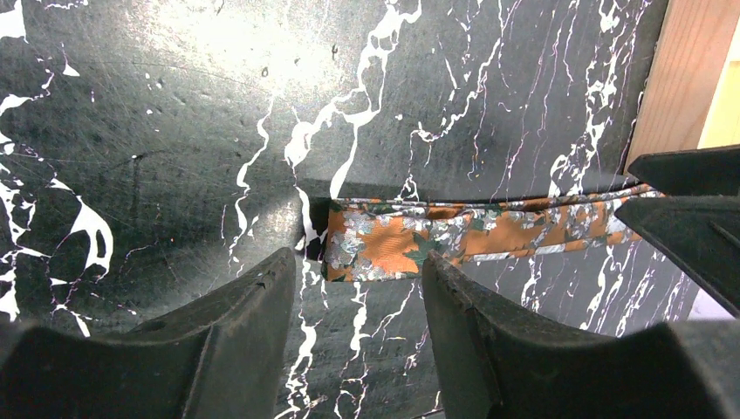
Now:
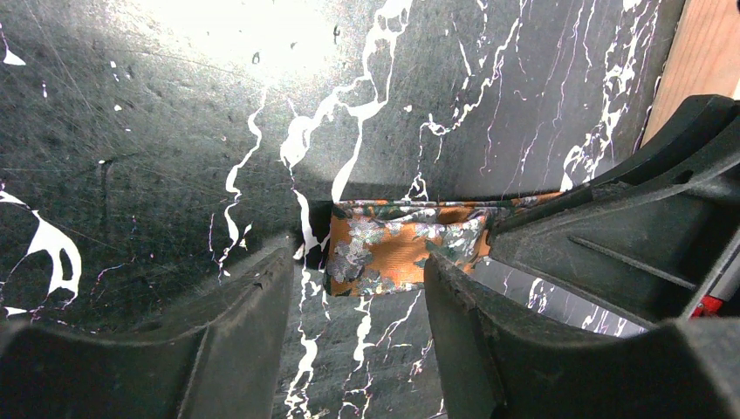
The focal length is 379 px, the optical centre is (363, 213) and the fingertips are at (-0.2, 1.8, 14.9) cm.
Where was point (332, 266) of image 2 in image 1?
[328, 254]
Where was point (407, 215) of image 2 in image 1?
[397, 211]
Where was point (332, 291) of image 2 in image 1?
[328, 277]
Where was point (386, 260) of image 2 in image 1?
[377, 249]
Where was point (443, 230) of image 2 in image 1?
[429, 223]
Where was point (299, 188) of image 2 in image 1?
[301, 186]
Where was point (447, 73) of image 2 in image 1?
[434, 86]
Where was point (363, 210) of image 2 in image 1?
[358, 206]
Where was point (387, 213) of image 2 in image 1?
[379, 210]
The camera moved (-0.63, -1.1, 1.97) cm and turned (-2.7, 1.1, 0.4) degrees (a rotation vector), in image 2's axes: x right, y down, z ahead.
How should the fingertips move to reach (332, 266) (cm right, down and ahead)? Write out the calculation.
Match in image 1: (328, 254)
Lens distortion: small
Without the rotation = (328, 254) rotated by (2.7, -1.1, -0.4) degrees = (321, 236)
Parallax in y = 236 - 266 = -30 px
Pixels from centre = 236 - 213 = 23 px
Depth = (focal length * move down - pixels from centre * move ahead) / parallax = (379 * (-1.1) - 23 * 1.97) / (-30) = (-416.9 - 45.31) / (-30) = -462.21 / (-30) = 15.4 cm
Right of the camera = (x - centre x) * depth / focal length = (332 - 363) * 15.4 / 379 = -1.3 cm
Down from the camera = (y - centre y) * depth / focal length = (266 - 213) * 15.4 / 379 = 2.2 cm
From the fingertips = (right, down, depth) - fingertips = (-1.3, 2.2, 15.4) - (-0.2, 1.8, 14.9) = (-1.1, 0.4, 0.5) cm
Between the fingers? yes
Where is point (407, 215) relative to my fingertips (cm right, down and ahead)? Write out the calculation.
Match in image 1: (397, 211)
Lens distortion: small
Without the rotation = (397, 211) rotated by (2.7, -1.1, -0.4) degrees = (390, 193)
Parallax in y = 193 - 215 = -22 px
Pixels from centre = 193 - 213 = -20 px
Depth = (focal length * move down - pixels from centre * move ahead) / parallax = (379 * (-1.1) - (-20) * 1.97) / (-22) = (-416.9 - (-39.4)) / (-22) = -377.5 / (-22) = 17.2 cm
Right of the camera = (x - centre x) * depth / focal length = (407 - 363) * 17.2 / 379 = 2.0 cm
Down from the camera = (y - centre y) * depth / focal length = (215 - 213) * 17.2 / 379 = 0.1 cm
From the fingertips = (right, down, depth) - fingertips = (2.0, 0.1, 17.2) - (-0.2, 1.8, 14.9) = (2.2, -1.7, 2.3) cm
Between the fingers? no
